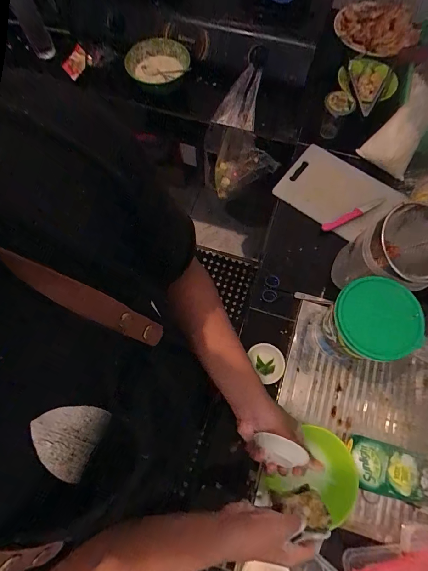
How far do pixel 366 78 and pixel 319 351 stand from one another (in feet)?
2.68

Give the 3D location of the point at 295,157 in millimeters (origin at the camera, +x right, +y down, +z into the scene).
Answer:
(224, -355, 878)

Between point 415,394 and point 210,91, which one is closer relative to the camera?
point 415,394

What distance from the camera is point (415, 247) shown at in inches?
24.41

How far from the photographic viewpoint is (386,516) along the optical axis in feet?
1.84

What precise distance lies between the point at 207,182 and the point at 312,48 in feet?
2.84

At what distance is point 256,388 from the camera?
0.45 metres

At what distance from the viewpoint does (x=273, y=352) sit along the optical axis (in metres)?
0.64

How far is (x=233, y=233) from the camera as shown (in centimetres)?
169.2

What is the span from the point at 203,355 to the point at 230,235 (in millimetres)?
1285

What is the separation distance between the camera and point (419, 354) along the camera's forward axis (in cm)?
64.6

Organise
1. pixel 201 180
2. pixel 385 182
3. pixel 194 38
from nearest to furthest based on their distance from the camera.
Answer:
pixel 385 182, pixel 194 38, pixel 201 180

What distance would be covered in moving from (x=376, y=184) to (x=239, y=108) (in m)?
0.44

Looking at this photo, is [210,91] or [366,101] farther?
[210,91]

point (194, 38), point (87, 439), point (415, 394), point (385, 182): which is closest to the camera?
point (87, 439)

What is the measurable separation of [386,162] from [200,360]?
0.72m

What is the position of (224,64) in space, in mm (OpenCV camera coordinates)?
(29, -628, 900)

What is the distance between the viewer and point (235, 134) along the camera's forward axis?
937 millimetres

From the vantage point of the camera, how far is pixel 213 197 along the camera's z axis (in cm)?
170.9

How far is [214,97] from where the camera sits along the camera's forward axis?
0.97 metres

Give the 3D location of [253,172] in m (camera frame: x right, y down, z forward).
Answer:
(0.119, -0.342, 0.960)

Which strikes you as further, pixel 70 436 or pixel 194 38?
pixel 194 38

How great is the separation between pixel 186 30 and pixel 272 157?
46.8cm
